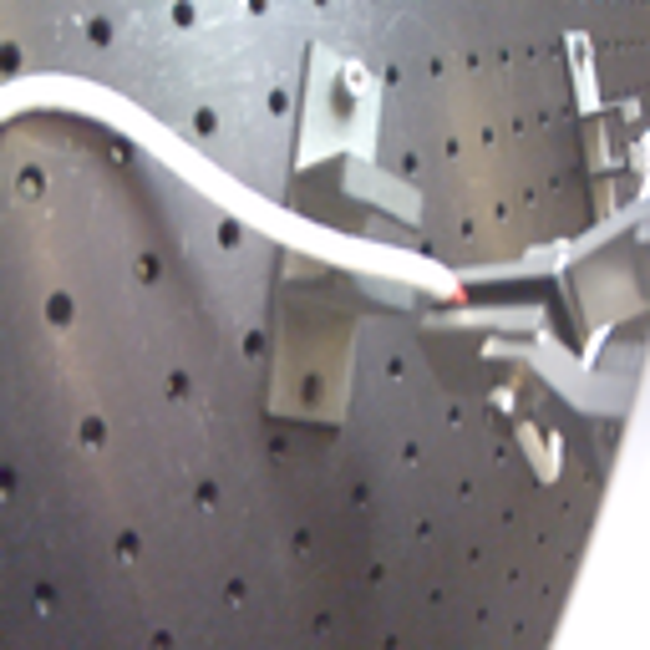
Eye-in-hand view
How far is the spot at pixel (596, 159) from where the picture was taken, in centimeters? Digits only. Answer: 27.0
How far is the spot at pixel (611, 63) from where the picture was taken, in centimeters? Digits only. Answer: 29.6
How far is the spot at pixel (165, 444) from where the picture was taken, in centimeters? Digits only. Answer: 13.3
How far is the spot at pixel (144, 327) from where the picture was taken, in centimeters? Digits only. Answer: 13.0
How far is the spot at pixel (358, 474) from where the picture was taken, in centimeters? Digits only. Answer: 17.2
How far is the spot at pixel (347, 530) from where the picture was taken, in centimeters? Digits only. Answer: 16.9
